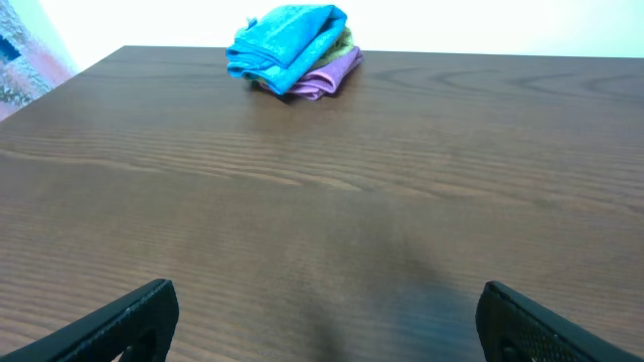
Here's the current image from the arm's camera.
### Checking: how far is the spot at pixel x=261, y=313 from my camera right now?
9.4 in or so.

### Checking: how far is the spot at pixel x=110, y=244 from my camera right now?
11.5 in or so.

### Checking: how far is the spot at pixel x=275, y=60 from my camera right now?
16.2 in or so.

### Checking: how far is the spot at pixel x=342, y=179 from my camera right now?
13.4 in or so.

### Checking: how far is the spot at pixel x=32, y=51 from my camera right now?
27.8 in or so.

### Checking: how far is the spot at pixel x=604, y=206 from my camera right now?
11.6 in or so.

